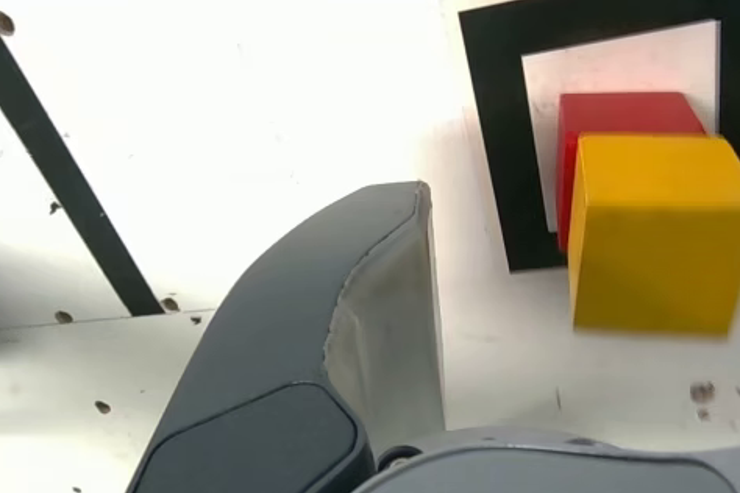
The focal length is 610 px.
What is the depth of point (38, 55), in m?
0.230
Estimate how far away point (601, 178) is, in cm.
15.3
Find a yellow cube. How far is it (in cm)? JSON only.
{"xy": [659, 234], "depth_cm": 14.6}
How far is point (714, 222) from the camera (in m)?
0.142
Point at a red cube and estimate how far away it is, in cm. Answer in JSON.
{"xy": [623, 114], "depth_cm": 19.0}
